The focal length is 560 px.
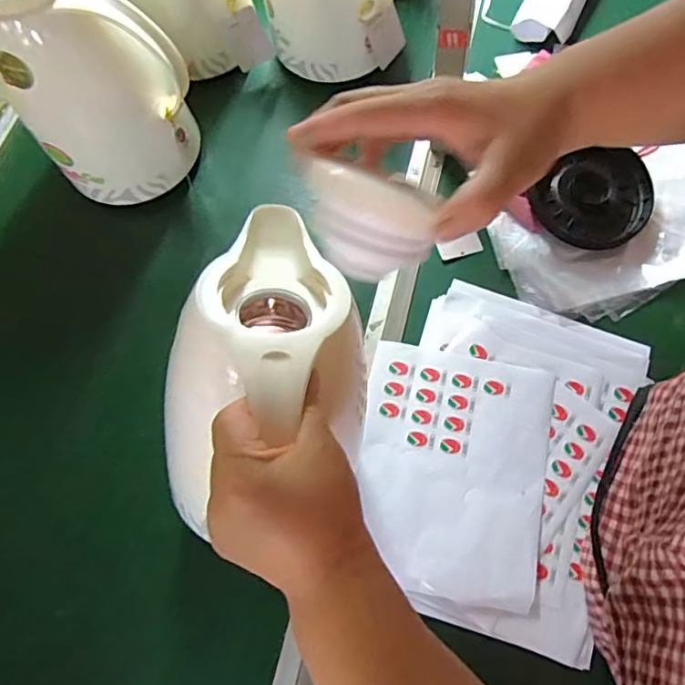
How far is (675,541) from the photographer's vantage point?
0.883ft

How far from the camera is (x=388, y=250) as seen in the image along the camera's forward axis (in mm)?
279

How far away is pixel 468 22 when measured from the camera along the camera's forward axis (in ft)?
1.616

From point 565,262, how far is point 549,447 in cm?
20.6

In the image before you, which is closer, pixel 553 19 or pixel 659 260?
pixel 659 260

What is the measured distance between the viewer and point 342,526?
0.292 m

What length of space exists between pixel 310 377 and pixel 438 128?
15.7 centimetres

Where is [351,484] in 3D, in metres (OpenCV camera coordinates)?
(0.006, 0.076, 0.304)

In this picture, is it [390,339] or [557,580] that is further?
[390,339]

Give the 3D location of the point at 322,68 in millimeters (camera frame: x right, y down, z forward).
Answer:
(-24, -348, 700)

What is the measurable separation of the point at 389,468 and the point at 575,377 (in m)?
0.212

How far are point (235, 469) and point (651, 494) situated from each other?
267 mm

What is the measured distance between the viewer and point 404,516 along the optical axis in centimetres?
52.4

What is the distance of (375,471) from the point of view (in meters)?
0.542

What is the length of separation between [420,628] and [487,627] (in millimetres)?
242

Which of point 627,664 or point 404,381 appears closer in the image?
point 627,664

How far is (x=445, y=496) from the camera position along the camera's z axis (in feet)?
1.737

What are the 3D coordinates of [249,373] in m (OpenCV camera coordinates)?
(-0.051, 0.017, 0.326)

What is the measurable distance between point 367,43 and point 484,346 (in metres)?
0.400

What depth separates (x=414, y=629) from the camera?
0.289 meters

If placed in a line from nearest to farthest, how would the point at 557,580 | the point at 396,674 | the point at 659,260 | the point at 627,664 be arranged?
the point at 396,674, the point at 627,664, the point at 557,580, the point at 659,260

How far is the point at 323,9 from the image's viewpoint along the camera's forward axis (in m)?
0.650

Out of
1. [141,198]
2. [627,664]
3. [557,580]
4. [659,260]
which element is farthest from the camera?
[141,198]
